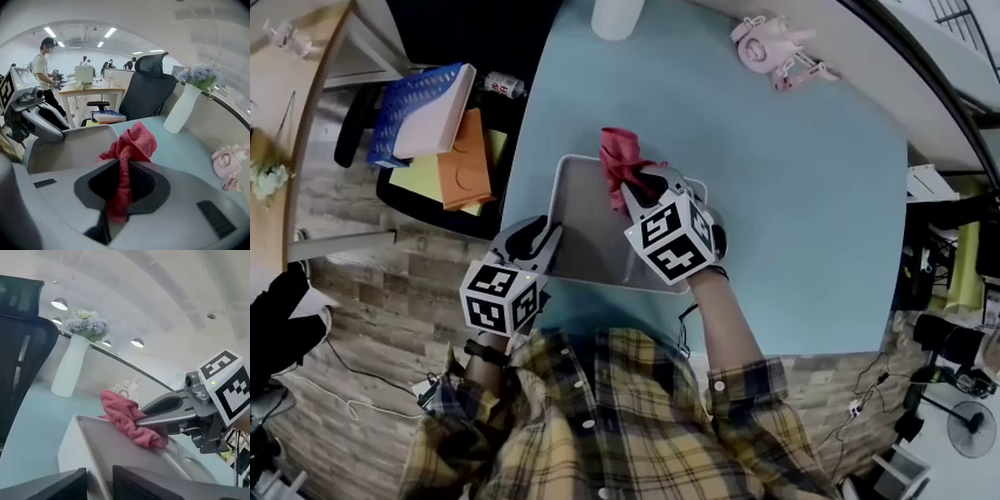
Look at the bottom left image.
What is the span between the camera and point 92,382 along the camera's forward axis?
0.67 metres

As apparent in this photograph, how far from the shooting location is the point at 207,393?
0.17 metres

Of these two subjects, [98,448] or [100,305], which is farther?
[100,305]

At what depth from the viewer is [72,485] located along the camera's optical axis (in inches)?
2.33

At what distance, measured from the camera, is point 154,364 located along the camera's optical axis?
4.94m

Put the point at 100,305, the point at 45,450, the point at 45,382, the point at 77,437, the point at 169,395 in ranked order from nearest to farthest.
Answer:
1. the point at 77,437
2. the point at 45,450
3. the point at 169,395
4. the point at 45,382
5. the point at 100,305

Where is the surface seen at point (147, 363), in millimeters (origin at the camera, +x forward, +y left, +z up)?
(5188, -910, 455)

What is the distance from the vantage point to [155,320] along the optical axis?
15.067 feet

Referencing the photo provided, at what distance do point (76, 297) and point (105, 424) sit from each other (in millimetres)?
5154

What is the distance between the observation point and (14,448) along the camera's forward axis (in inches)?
4.60

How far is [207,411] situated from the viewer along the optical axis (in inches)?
6.21

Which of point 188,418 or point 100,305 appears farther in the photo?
point 100,305

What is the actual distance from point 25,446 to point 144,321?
522.8 cm

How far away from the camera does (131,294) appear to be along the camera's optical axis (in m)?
3.77

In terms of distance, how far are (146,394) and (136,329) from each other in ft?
16.22

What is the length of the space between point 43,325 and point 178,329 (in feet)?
16.66

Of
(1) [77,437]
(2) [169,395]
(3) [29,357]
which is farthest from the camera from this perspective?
(3) [29,357]

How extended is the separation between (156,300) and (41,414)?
14.376 ft

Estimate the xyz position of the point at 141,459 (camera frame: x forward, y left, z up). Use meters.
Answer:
(0.141, -0.027, -0.111)

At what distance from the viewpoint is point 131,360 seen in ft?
19.01

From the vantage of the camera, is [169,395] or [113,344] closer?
[169,395]

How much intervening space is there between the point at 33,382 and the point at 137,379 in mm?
489

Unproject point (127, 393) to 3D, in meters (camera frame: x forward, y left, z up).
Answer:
(0.621, -0.016, -0.091)
